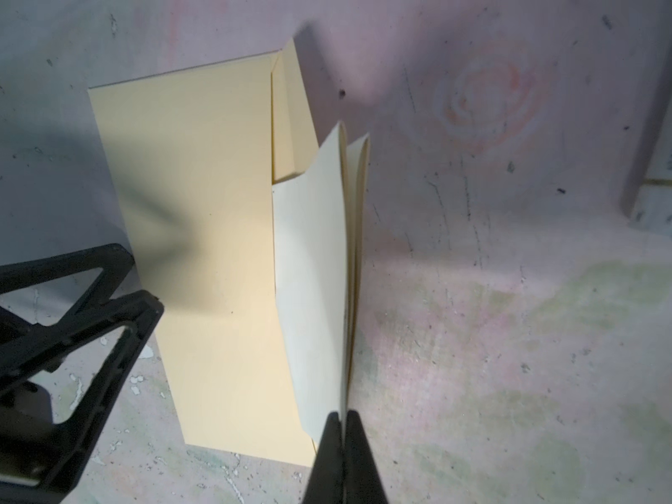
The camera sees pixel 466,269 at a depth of 128 mm.
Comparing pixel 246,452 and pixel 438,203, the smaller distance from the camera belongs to pixel 438,203.
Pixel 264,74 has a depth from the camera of 130 mm.
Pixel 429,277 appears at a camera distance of 133 mm.
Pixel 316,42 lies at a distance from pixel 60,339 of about 149 mm.
